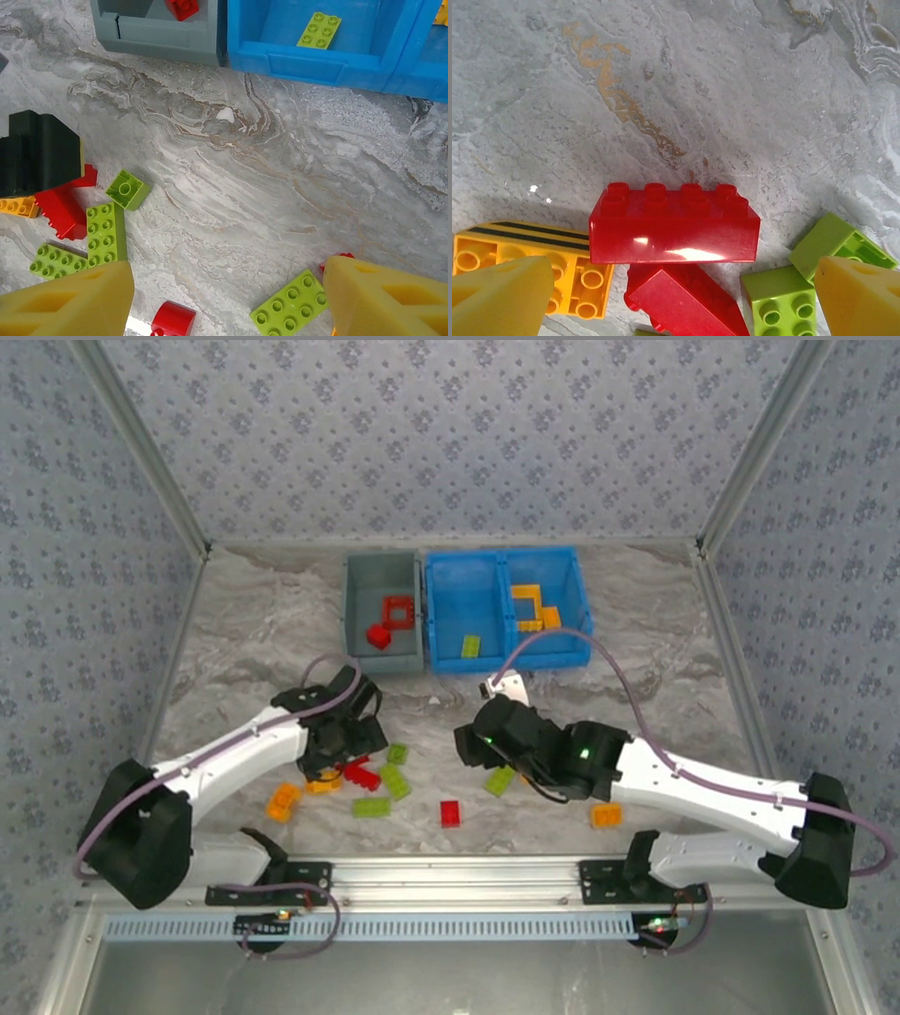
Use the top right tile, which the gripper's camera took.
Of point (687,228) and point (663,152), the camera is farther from point (663,152).
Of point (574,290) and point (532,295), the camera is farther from point (574,290).
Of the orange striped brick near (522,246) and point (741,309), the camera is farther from point (741,309).
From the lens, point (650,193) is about 5 inches away.
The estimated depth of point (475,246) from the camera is 4 inches.
